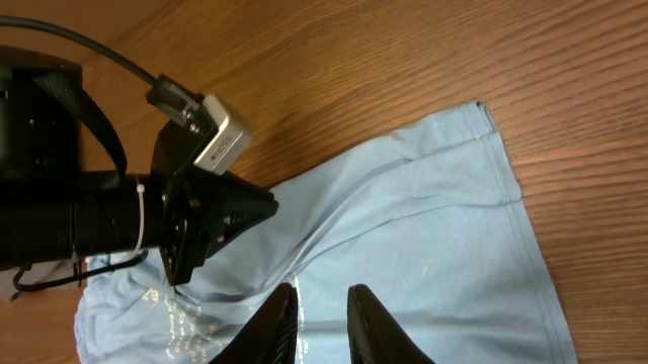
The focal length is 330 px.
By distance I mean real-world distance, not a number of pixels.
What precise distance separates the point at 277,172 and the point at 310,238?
0.091 meters

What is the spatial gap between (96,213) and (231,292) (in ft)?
0.827

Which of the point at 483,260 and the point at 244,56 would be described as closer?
the point at 483,260

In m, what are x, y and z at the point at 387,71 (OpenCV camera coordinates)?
(0.071, -0.117, 0.350)

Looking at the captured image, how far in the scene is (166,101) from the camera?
0.214m

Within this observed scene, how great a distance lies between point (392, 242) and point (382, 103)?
146 millimetres

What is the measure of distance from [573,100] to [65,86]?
36.1cm

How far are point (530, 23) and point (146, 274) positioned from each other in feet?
1.888

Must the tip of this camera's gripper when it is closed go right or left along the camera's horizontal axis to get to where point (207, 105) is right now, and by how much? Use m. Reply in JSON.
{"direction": "left", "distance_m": 0.074}

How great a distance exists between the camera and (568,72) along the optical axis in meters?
0.275

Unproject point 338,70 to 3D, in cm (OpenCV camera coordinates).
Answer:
(2.0, -12.7, 37.6)

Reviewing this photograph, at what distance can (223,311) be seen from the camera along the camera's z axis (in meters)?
0.428

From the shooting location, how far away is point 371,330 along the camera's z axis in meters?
0.066

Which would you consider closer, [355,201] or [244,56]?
[355,201]

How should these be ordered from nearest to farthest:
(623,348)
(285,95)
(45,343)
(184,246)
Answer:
(184,246) → (623,348) → (285,95) → (45,343)

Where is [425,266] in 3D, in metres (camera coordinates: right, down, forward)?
(0.101, 0.083, 0.316)

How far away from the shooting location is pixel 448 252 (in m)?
0.308

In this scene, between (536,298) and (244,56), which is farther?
(244,56)

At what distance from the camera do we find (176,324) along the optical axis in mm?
466

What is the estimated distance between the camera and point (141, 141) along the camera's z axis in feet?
1.755

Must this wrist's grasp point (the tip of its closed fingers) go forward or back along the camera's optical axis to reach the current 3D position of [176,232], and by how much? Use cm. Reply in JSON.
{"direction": "forward", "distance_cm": 13.4}

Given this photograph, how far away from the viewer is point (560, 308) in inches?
10.44

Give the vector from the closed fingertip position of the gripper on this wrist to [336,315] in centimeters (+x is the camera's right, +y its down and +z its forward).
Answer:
(1.7, 11.2, 26.0)

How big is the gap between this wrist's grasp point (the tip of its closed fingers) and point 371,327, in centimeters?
3.0

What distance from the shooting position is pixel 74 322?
587 mm

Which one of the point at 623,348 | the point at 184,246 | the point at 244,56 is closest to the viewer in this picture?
the point at 184,246

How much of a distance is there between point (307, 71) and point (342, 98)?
62 mm
